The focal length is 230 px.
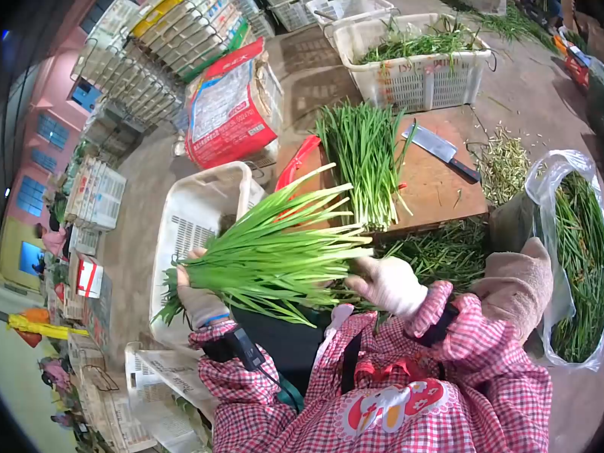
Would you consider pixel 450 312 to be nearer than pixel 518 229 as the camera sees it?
Yes

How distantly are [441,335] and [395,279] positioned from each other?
0.414 feet

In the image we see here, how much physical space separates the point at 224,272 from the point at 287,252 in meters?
0.10

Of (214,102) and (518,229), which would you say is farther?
(214,102)

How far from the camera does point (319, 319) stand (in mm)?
806

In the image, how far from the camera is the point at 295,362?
49.5cm

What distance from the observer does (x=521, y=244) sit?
0.42 metres

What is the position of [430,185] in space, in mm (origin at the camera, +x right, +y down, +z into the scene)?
(345, -109, 556)

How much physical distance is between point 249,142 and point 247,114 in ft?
0.44

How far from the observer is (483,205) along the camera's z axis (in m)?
0.48

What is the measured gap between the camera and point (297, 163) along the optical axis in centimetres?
72.7

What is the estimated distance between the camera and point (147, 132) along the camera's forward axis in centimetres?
219.8

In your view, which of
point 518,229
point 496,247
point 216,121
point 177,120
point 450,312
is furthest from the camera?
point 177,120

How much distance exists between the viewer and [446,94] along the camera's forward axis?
2.670 ft

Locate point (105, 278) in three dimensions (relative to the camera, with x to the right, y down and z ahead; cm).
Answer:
(-223.9, 60.6, 189.2)

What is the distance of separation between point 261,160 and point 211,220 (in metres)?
0.37

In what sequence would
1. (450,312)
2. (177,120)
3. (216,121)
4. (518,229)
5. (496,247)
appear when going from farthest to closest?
(177,120) → (216,121) → (496,247) → (518,229) → (450,312)

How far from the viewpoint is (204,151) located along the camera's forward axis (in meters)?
0.92

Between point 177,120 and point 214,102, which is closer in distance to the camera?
point 214,102

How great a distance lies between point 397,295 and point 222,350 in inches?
10.71

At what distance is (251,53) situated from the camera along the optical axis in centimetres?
105.1

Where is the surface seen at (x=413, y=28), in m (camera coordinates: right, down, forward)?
(0.504, -0.909, 0.684)

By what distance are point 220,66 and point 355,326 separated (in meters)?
1.44
